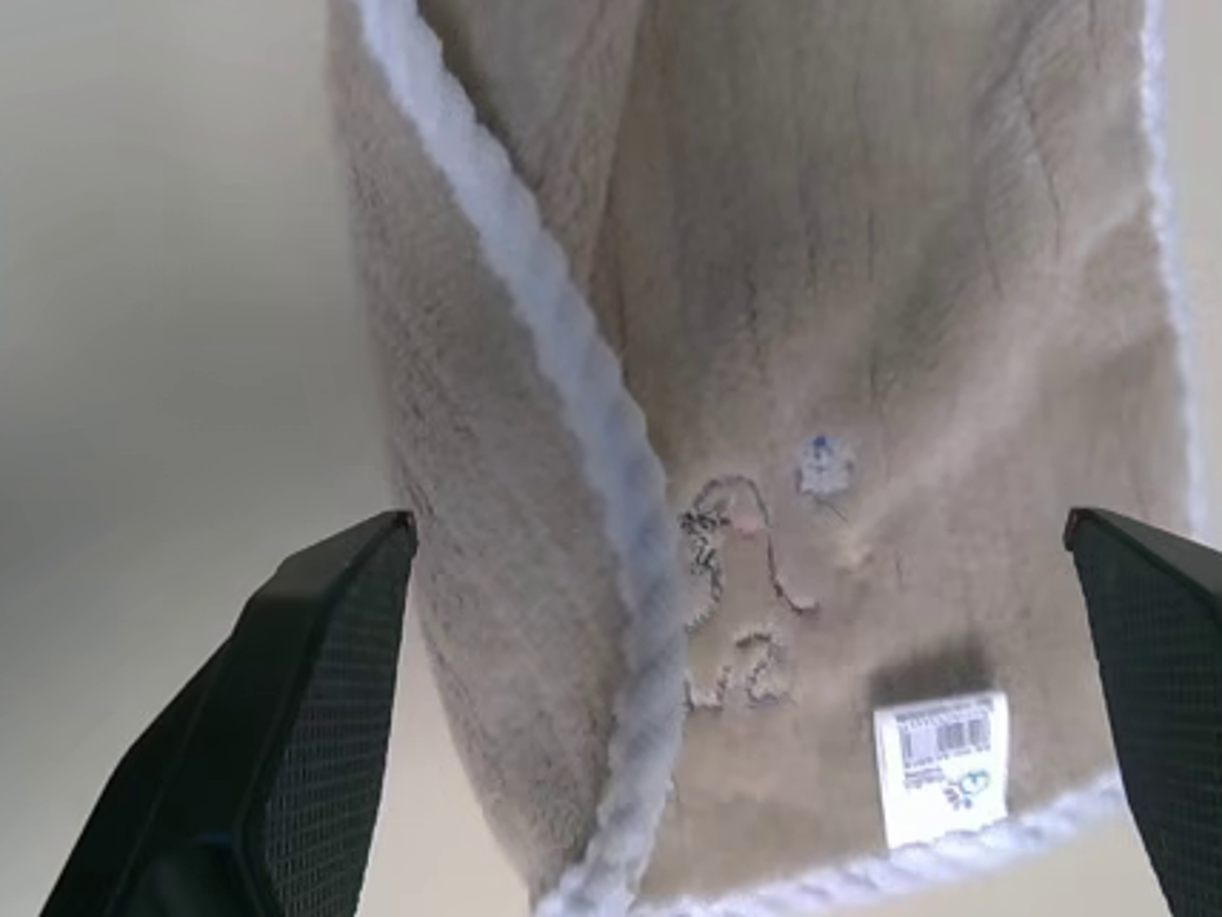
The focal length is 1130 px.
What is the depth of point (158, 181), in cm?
18.4
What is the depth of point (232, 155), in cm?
18.5
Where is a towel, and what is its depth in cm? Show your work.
Position in the image: (752, 104)
Opposite edges: (383, 384), (1182, 339)
Apparent size = √((1182 − 383)² + (384 − 339)²) = 800 px
True size ≈ 15.7 cm
Depth = focal length × true size ÷ apparent size = 1130 × 15.7 ÷ 800 = 22.2 cm
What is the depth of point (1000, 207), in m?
0.217
